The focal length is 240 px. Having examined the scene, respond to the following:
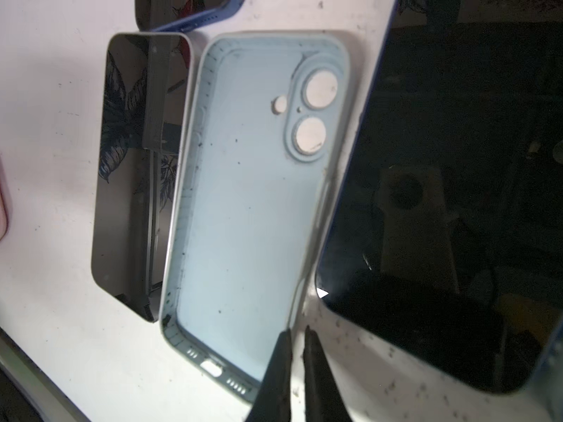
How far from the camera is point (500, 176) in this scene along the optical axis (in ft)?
0.217

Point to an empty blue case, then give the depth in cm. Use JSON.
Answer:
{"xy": [253, 200], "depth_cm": 11.3}

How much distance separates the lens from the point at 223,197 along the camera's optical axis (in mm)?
120

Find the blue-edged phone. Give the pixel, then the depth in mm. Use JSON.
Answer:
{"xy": [473, 183], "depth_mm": 70}

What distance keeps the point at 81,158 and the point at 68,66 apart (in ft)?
0.212

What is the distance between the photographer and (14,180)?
0.770 feet

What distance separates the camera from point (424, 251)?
7.8 cm

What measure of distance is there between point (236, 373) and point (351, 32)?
0.510 feet

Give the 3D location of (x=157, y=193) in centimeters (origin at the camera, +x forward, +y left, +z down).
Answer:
(14.3, 7.1, -1.0)

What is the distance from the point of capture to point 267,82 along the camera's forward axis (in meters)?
0.106

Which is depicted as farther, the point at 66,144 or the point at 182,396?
the point at 66,144

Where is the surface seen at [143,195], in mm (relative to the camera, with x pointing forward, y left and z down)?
(148, 82, -9)

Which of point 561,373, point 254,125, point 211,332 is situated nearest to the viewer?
point 561,373

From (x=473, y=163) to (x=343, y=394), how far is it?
9.7 centimetres

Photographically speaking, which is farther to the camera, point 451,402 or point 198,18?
point 198,18

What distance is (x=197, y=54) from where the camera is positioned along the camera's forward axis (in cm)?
12.0

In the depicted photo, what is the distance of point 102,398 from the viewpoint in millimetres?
186

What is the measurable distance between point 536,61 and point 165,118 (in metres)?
0.151

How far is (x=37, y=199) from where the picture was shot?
0.217 m
